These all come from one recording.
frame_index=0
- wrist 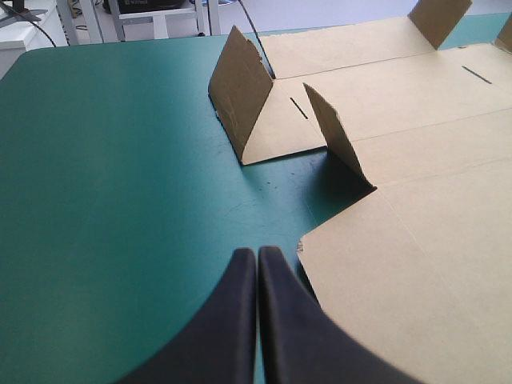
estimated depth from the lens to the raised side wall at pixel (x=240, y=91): 18.0 inches
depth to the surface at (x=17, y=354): 11.0 inches
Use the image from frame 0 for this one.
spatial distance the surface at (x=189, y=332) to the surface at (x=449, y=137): 18.2 inches
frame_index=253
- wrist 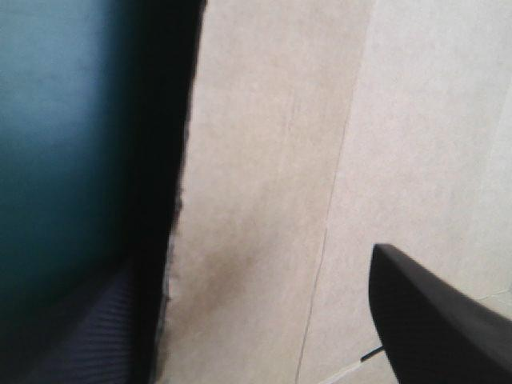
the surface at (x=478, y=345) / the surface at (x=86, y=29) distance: 4.3 inches
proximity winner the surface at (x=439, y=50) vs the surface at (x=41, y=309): The surface at (x=41, y=309)
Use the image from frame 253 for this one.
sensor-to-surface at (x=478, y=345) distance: 2.7 inches
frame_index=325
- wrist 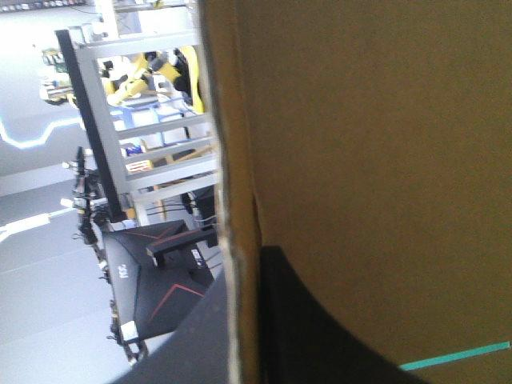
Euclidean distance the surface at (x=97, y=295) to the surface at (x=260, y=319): 152.0 inches
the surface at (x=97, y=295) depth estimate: 139.4 inches
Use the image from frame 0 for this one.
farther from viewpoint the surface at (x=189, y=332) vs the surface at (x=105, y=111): The surface at (x=105, y=111)
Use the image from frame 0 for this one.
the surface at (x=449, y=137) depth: 18.2 inches
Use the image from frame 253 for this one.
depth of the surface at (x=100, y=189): 4.4 inches
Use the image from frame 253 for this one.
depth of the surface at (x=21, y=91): 3.7 inches
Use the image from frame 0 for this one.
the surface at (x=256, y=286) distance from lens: 3.9 inches
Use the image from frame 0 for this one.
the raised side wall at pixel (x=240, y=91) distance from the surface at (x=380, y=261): 9.5 inches
